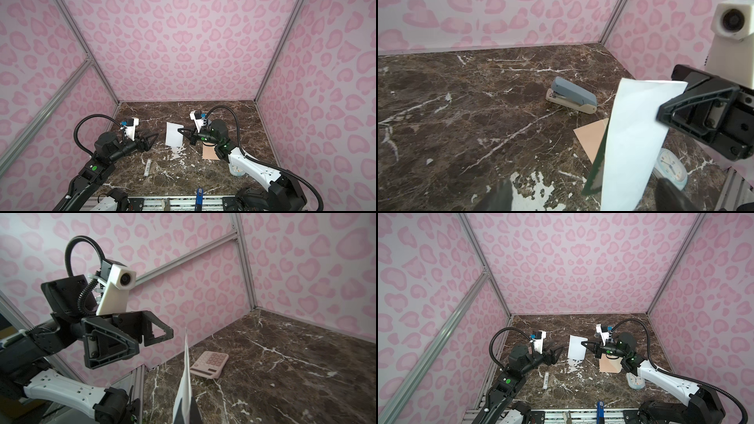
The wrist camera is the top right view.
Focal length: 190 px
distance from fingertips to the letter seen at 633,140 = 3 in
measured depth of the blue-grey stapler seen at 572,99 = 21 in
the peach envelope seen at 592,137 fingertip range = 17 in
